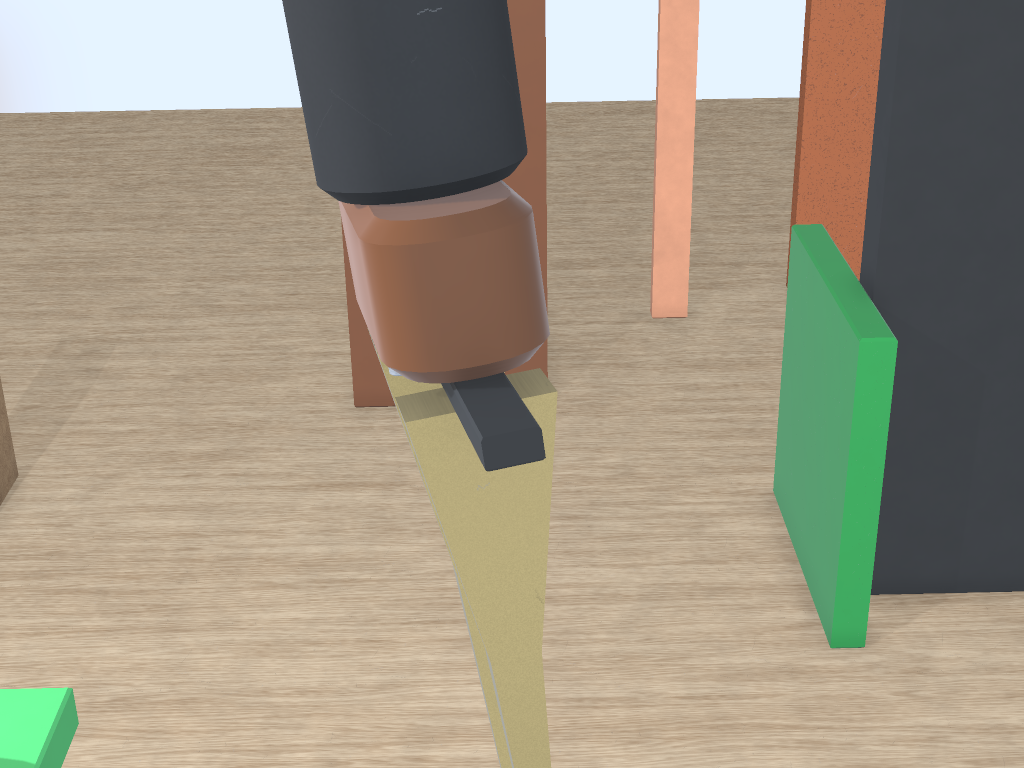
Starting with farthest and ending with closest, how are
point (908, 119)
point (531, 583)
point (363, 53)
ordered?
point (908, 119) → point (531, 583) → point (363, 53)

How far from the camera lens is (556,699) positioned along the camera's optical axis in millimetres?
2040

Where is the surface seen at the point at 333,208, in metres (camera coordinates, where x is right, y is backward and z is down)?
(-0.503, -4.052, -0.495)

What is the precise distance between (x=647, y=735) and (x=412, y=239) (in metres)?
1.802

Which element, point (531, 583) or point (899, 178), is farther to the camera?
point (899, 178)

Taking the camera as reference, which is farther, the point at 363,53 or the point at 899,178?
the point at 899,178

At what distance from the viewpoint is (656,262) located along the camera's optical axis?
323.1 cm

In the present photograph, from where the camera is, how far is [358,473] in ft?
8.696

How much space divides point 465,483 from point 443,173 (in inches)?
2.26

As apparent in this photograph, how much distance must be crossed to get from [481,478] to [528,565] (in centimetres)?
2.3

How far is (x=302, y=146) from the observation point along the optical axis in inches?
182.26

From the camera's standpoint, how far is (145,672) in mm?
2113

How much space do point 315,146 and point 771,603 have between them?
206.5 centimetres

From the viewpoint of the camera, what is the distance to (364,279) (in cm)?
26.6

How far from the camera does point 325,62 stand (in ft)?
0.843

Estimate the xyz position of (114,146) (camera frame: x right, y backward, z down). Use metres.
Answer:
(-1.290, -4.665, -0.771)

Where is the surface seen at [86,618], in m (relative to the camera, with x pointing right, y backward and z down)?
(-0.664, -2.241, 0.366)

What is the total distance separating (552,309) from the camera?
10.997 ft

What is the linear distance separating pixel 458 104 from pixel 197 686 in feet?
6.362

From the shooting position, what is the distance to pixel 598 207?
402.3cm

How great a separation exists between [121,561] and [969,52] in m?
1.533

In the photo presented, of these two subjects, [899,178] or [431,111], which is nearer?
[431,111]

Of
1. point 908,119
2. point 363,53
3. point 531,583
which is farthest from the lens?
point 908,119
